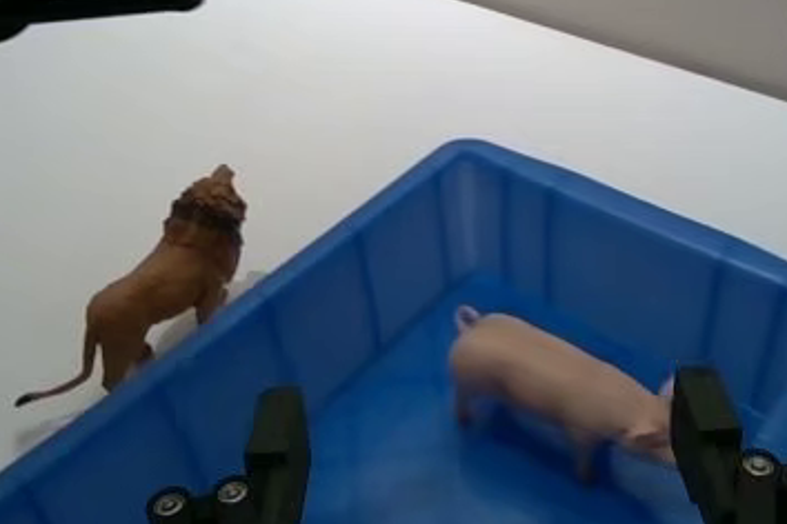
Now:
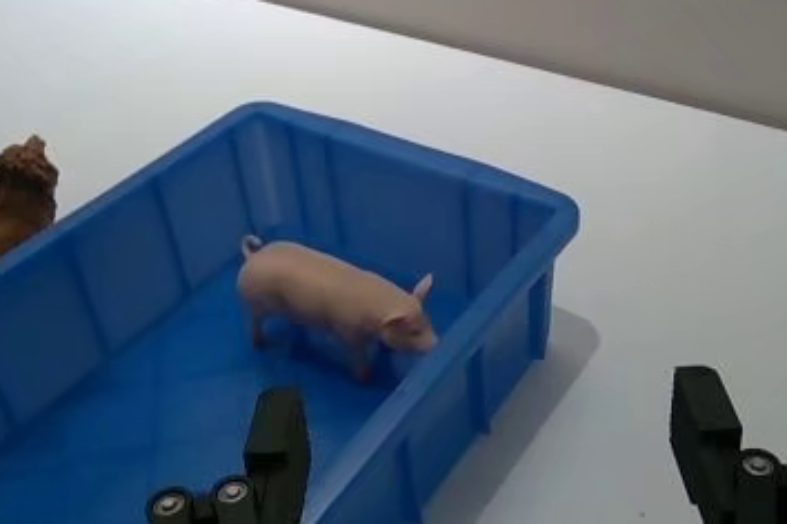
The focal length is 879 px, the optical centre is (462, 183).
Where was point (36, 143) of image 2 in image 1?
[226, 174]
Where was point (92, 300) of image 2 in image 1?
[288, 366]
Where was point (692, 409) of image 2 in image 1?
on the gripper
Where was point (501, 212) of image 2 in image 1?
[762, 302]
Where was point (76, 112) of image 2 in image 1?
[249, 116]
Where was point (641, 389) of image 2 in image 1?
out of view
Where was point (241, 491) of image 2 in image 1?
on the gripper
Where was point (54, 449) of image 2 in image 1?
out of view
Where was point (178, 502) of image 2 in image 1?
on the gripper
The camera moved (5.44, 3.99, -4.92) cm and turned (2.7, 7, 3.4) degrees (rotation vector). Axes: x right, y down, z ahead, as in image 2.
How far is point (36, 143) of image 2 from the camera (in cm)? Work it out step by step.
Same point in image 1: (226, 174)
Lens distortion: small
Without the rotation = (226, 174) rotated by (-2.7, -7, -3.4) degrees = (107, 234)
Parallax in y = 234 − 143 = 91 px
Pixels from centre = 234 − 183 = 51 px
Depth = (focal length × move down − pixels from centre × move ahead) / parallax = (879 × 3.99 − 51 × (-4.92)) / 91 = (3507.21 − (-250.92)) / 91 = 3758.13 / 91 = 41.3 cm
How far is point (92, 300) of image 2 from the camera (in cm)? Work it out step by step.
Same point in image 1: (288, 366)
Lens distortion: small
Without the rotation = (288, 366) rotated by (-2.7, -7, -3.4) degrees = (183, 430)
Parallax in y = 430 − 300 = 130 px
Pixels from centre = 430 − 183 = 247 px
Depth = (focal length × move down − pixels from centre × move ahead) / parallax = (879 × 3.99 − 247 × (-4.92)) / 130 = (3507.21 − (-1215.24)) / 130 = 4722.45 / 130 = 36.3 cm
